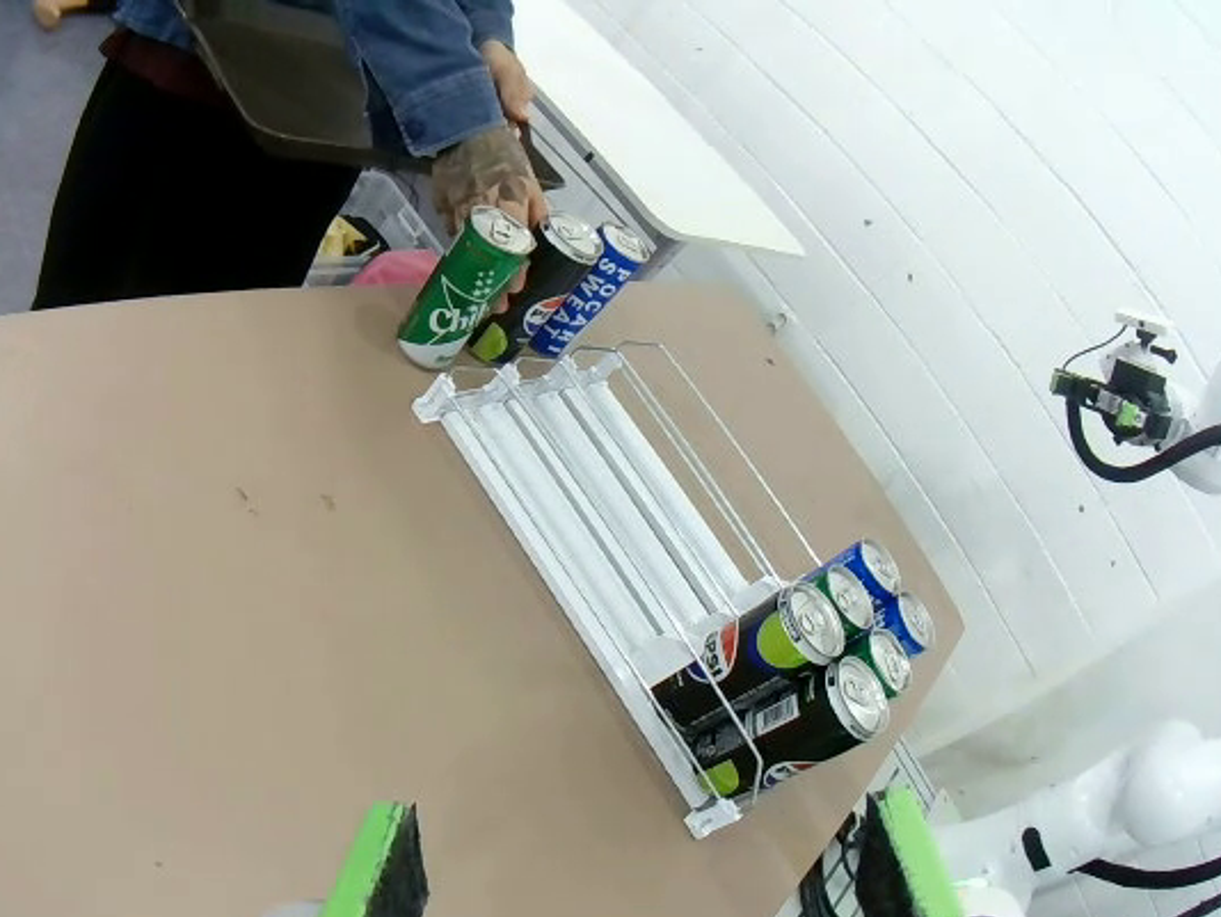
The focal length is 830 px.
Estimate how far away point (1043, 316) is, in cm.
158.0
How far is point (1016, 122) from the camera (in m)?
1.47
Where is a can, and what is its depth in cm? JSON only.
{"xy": [490, 250], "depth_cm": 54.4}
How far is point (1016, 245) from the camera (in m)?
1.57
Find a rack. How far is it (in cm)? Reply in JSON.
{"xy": [648, 559], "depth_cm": 65.9}
